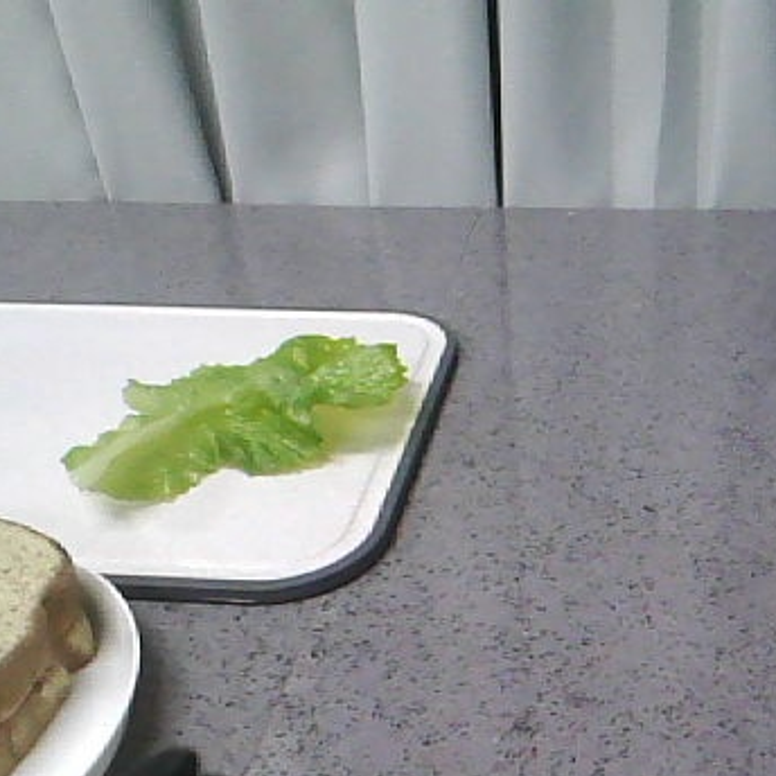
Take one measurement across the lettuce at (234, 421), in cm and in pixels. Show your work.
Physical size ≈ 15.0 cm
Opposite edges: (65, 468), (407, 374)
Size in pixels = √((407 - 65)² + (468 - 374)²) = 355 px
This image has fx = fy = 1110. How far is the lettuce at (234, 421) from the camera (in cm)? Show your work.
Distance = focal length × physical size / size in pixels = 1110 × 15.0 / 355 = 46.9 cm
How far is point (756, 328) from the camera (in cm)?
59.7
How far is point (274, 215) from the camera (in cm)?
75.6
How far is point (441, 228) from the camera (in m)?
0.731
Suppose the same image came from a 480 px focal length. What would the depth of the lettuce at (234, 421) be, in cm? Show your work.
Distance = focal length × physical size / size in pixels = 480 × 15.0 / 355 = 20.3 cm
